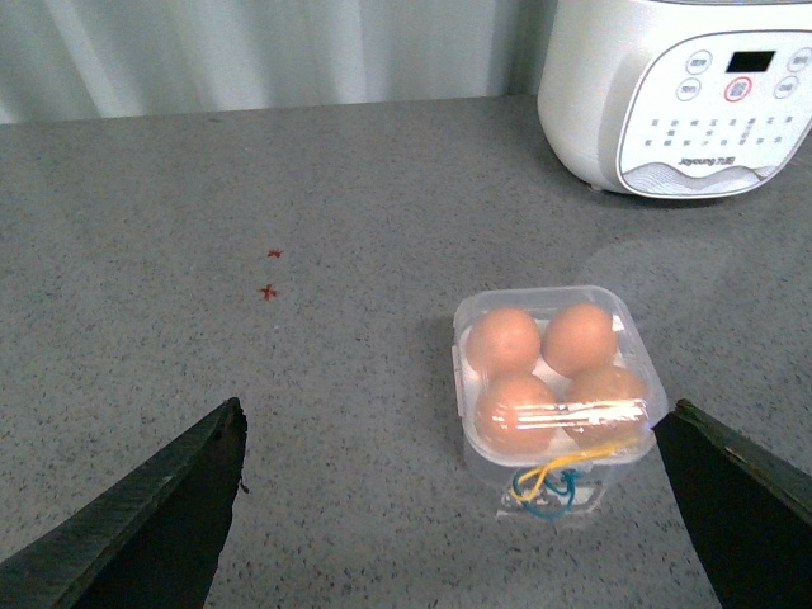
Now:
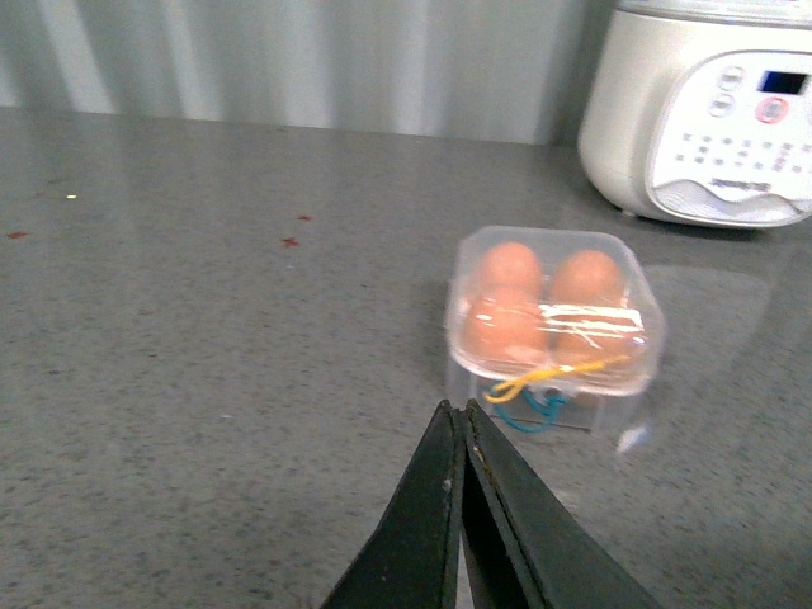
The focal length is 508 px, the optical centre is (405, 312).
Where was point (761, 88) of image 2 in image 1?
[727, 68]
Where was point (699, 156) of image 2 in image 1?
[668, 139]
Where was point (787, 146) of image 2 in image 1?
[752, 121]
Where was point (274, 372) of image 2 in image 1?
[299, 472]
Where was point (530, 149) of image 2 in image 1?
[484, 103]
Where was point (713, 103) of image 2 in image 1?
[680, 88]
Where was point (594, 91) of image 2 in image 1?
[550, 57]
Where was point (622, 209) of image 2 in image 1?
[590, 185]
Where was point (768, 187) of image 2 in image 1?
[733, 160]
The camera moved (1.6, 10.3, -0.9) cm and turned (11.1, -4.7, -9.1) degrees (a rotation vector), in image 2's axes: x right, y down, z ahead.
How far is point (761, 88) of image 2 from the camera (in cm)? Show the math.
Match in image 1: (727, 68)
Lens distortion: small
Without the rotation = (727, 68) rotated by (-11.1, 4.7, 9.1) degrees = (793, 225)
Disparity in y = 225 - 88 = 137 px
Pixels from centre = 225 - 312 = -87 px
Depth = (focal length * move down - pixels from centre * move ahead) / disparity = (508 * 10.3 - (-87) * (-0.9)) / 137 = (5232.4 - 78.3) / 137 = 5154.1 / 137 = 37.6 cm
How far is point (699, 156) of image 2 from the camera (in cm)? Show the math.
Match in image 1: (668, 139)
Lens distortion: small
Without the rotation = (668, 139) rotated by (-11.1, 4.7, 9.1) degrees = (729, 284)
Disparity in y = 284 - 156 = 128 px
Pixels from centre = 284 - 312 = -28 px
Depth = (focal length * move down - pixels from centre * move ahead) / disparity = (508 * 10.3 - (-28) * (-0.9)) / 128 = (5232.4 - 25.2) / 128 = 5207.2 / 128 = 40.7 cm
